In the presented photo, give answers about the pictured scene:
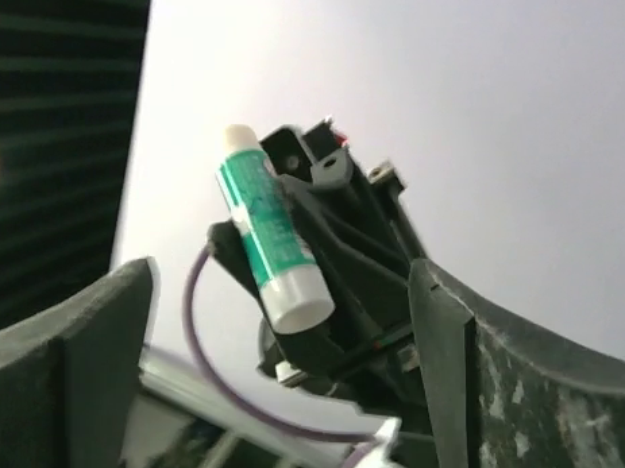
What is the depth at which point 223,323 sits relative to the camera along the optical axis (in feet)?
2.788

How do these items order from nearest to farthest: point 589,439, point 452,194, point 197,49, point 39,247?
1. point 589,439
2. point 452,194
3. point 197,49
4. point 39,247

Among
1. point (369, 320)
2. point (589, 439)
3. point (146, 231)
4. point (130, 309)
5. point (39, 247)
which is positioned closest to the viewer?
point (589, 439)

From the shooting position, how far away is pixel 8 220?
2831 mm

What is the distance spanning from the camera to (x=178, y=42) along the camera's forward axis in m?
0.734

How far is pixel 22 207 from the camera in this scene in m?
2.866

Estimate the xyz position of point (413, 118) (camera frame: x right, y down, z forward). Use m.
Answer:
(0.127, -0.146, 0.660)

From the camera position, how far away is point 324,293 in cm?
15.7

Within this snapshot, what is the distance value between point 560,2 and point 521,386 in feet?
2.006

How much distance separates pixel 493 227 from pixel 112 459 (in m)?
0.617

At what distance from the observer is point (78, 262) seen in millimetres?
3307

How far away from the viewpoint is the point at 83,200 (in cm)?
314.7

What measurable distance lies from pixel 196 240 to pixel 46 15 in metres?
2.361

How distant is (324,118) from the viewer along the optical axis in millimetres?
697

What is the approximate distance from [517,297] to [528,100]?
24.9 centimetres

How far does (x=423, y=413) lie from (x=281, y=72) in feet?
1.677

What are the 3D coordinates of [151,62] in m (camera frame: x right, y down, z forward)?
(-0.236, -0.252, 0.759)

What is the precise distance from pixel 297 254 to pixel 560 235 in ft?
1.889

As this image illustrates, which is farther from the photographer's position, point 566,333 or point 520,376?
point 566,333

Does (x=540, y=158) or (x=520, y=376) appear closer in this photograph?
(x=520, y=376)

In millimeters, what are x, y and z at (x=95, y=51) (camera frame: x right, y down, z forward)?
(-1204, -1009, 2845)

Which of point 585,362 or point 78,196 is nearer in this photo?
point 585,362

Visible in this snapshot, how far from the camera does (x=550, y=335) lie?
93mm
